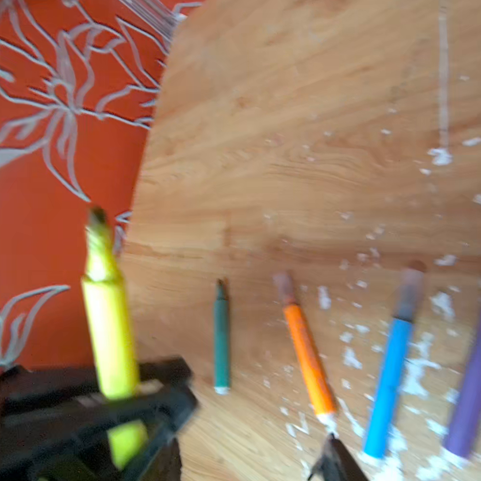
> From the camera, which is not to the left of the other, the blue pen located at <411, 286> or the orange pen located at <308, 358>?
the blue pen
> Which side of the orange pen located at <308, 358> needs a block so the blue pen located at <411, 286> can't slide sideways into it, right or left, from the camera's view?
right
> Applying a synthetic depth-of-field filter focused right near the lens, which would lose more detail, the blue pen located at <411, 286> or the green pen located at <222, 308>?
the green pen
